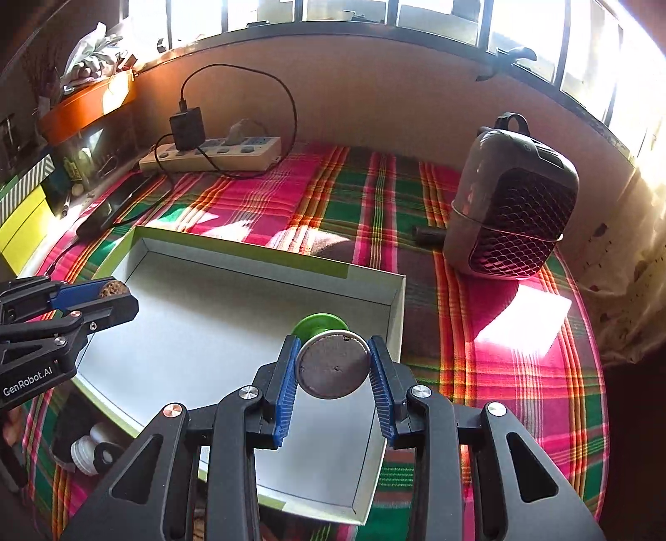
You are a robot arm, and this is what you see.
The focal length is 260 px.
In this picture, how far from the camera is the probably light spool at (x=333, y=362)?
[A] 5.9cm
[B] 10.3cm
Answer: B
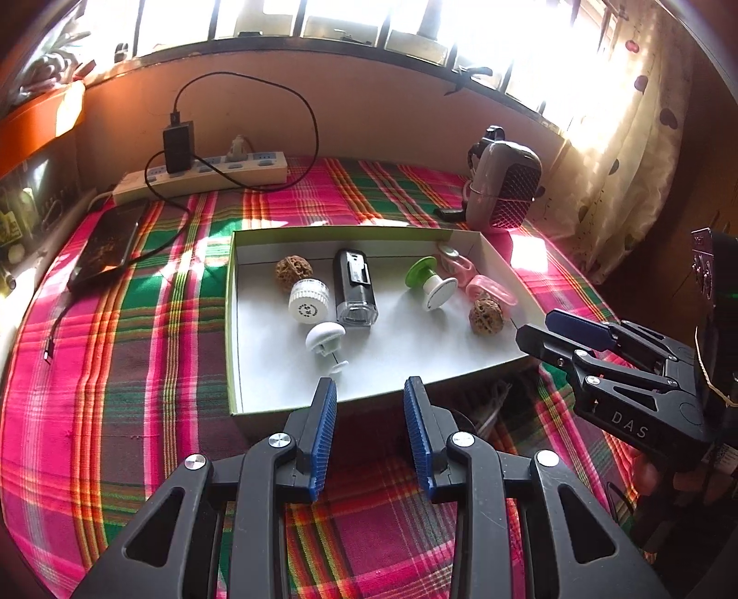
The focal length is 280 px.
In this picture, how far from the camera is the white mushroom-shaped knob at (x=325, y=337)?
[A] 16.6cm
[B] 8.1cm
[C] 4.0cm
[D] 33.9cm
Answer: A
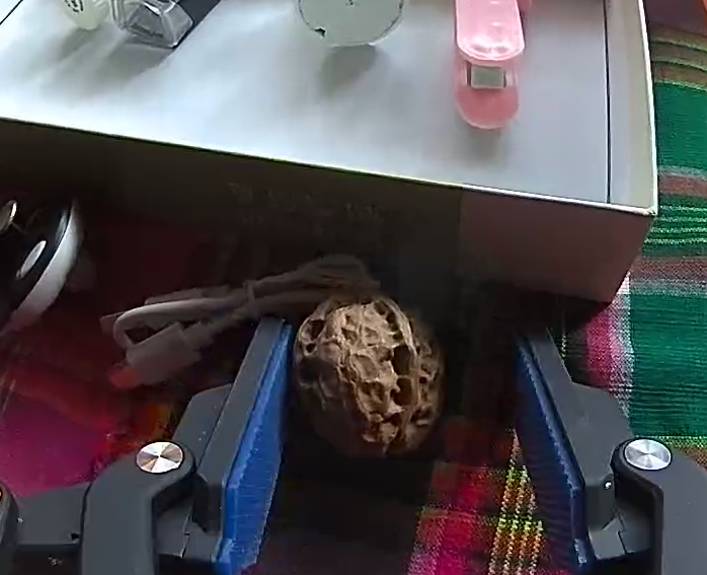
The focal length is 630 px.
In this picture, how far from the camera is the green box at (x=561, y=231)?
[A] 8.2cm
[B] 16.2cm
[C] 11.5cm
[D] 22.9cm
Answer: C
